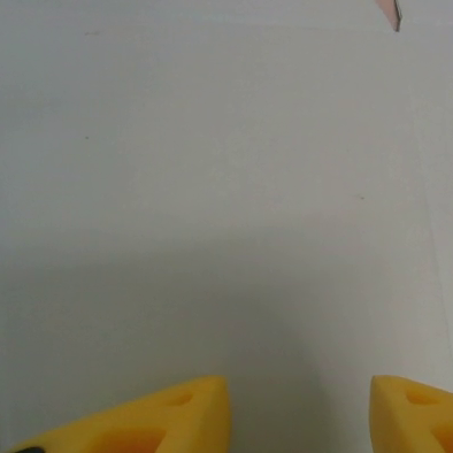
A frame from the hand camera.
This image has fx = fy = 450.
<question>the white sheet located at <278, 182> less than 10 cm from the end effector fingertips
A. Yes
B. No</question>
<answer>A</answer>
